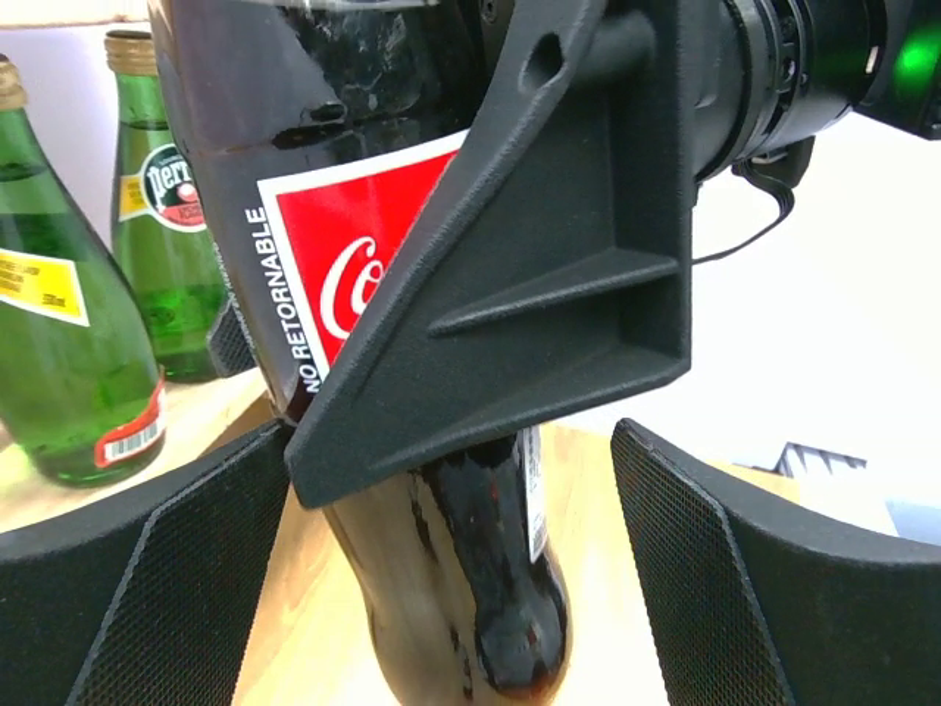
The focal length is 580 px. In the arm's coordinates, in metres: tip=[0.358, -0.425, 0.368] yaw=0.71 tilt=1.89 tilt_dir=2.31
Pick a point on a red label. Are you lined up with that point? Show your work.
Red label: at (341, 219)
Where the gripper would land, going straight down: (449, 432)
Offset right in the picture ≈ -0.021 m
Offset up in the picture ≈ -0.020 m (measured parallel to the ground, though from here the point appears above the landing spot)
Picture right, in the arm's axes = (cos(yaw), sin(yaw)) = (cos(0.71), sin(0.71)) = (0.758, 0.652)
Picture up, in the arm's axes = (-sin(yaw), cos(yaw)) = (-0.652, 0.758)
Move = offset right × picture right + offset up × picture up = -0.021 × (0.758, 0.652) + (-0.020) × (-0.652, 0.758) = (-0.003, -0.029) m
Goal = tip + move = (0.358, -0.425) + (-0.003, -0.029) = (0.355, -0.454) m
Length of the move = √((-0.003)² + (-0.029)²) = 0.029 m
Lined up (within 0.02 m)? 0.029 ≥ 0.02, so no
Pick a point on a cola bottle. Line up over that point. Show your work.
Cola bottle: at (321, 121)
Where the gripper would land, going straight down: (449, 432)
Offset right in the picture ≈ -0.023 m
Offset up in the picture ≈ -0.018 m (measured parallel to the ground, though from here the point appears above the landing spot)
Picture right, in the arm's axes = (cos(yaw), sin(yaw)) = (cos(0.71), sin(0.71)) = (0.758, 0.652)
Picture up, in the arm's axes = (-sin(yaw), cos(yaw)) = (-0.652, 0.758)
Move = offset right × picture right + offset up × picture up = -0.023 × (0.758, 0.652) + (-0.018) × (-0.652, 0.758) = (-0.006, -0.029) m
Goal = tip + move = (0.358, -0.425) + (-0.006, -0.029) = (0.352, -0.454) m
Length of the move = √((-0.006)² + (-0.029)²) = 0.030 m
Lined up already (within 0.02 m)? 0.030 ≥ 0.02, so no
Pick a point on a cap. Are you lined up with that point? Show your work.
Cap: at (128, 47)
Where the gripper would land, going straight down: (449, 432)
Offset right in the picture ≈ -0.159 m
Offset up in the picture ≈ 0.183 m
Picture right, in the arm's axes = (cos(yaw), sin(yaw)) = (cos(0.71), sin(0.71)) = (0.758, 0.652)
Picture up, in the arm's axes = (-sin(yaw), cos(yaw)) = (-0.652, 0.758)
Move = offset right × picture right + offset up × picture up = -0.159 × (0.758, 0.652) + 0.183 × (-0.652, 0.758) = (-0.240, 0.035) m
Goal = tip + move = (0.358, -0.425) + (-0.240, 0.035) = (0.118, -0.390) m
Length of the move = √((-0.240)² + 0.035²) = 0.243 m
Lined up (within 0.02 m)? 0.243 ≥ 0.02, so no
